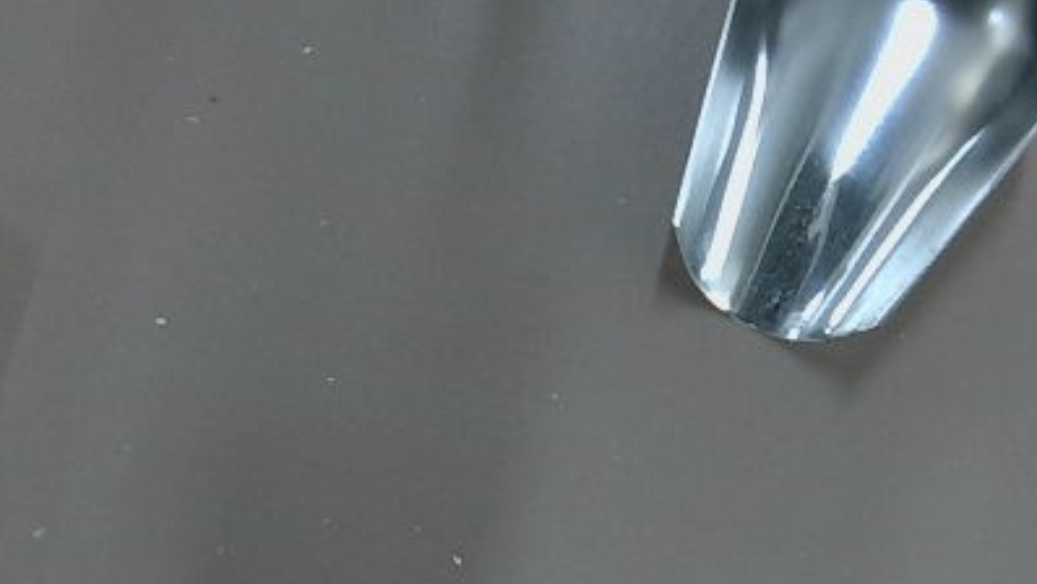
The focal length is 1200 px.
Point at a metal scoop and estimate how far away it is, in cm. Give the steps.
Pixel: (915, 1)
Opposite edges: (724, 26), (1033, 129)
Size in pixels = √((1033 - 724)² + (129 - 26)²) = 326 px
Real size ≈ 9.2 cm
Distance = focal length × real size / size in pixels = 1200 × 9.2 / 326 = 33.9 cm
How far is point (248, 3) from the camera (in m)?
0.379
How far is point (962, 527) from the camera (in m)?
0.368
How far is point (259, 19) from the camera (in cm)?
37.9
